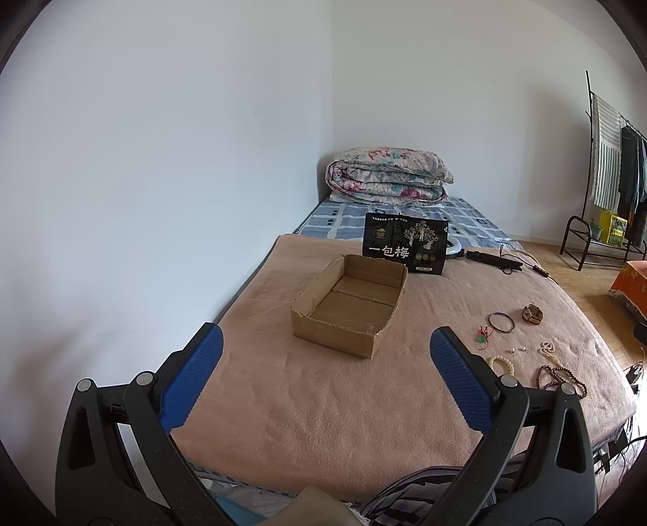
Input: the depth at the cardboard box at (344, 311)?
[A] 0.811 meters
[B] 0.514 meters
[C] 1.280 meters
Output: [B]
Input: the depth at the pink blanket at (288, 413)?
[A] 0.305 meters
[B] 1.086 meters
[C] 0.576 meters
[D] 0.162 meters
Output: [A]
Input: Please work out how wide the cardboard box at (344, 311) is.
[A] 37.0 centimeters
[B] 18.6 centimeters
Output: [B]
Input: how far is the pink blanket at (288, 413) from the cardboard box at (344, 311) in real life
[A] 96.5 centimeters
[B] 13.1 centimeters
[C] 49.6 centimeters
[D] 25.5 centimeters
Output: [D]
